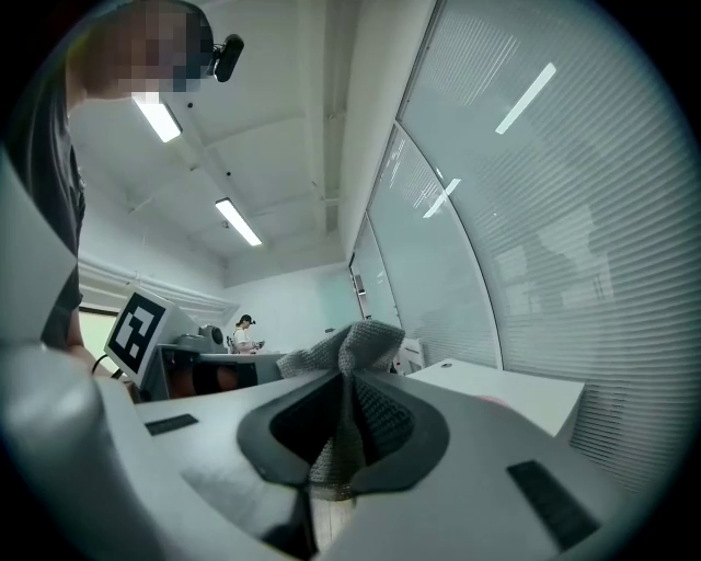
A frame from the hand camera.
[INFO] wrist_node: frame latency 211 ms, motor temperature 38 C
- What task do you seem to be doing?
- Picking up or handling a cloth
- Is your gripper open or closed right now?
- Closed, pinching something
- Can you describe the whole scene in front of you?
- I'm in a bright white room with long ceiling lights and ribbed glass partitions along the right side. A person in a dark top stands close by on the left near a black-and-white marker, and another person in a cap is farther back. Pale work surfaces and some equipment are also in view.
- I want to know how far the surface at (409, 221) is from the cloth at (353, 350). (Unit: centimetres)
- 123.0 cm.
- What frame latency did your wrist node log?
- 211 ms
